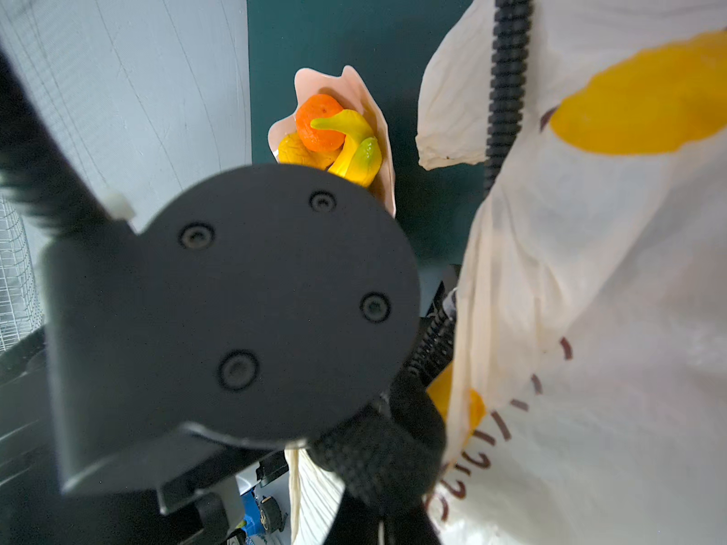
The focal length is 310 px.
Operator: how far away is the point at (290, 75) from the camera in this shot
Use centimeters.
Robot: 49.1 cm.
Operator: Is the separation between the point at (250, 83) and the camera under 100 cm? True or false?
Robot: True.
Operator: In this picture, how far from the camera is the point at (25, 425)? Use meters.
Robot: 0.092 m.
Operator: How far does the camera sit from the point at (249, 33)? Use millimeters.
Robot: 573 mm.
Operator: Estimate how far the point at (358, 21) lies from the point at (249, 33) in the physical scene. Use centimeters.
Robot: 32.4 cm.
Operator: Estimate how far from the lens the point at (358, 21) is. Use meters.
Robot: 0.366 m.
